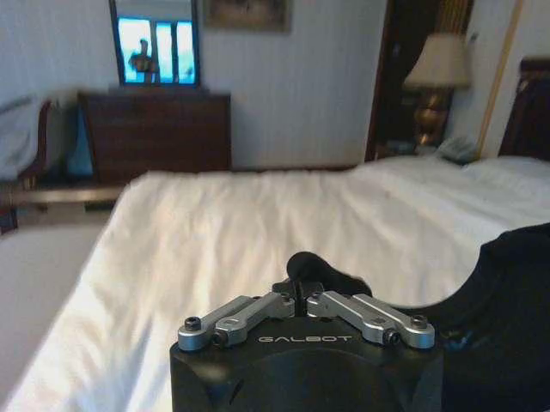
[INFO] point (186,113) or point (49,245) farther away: point (186,113)
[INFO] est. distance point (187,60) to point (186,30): 0.24 m
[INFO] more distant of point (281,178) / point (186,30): point (186,30)
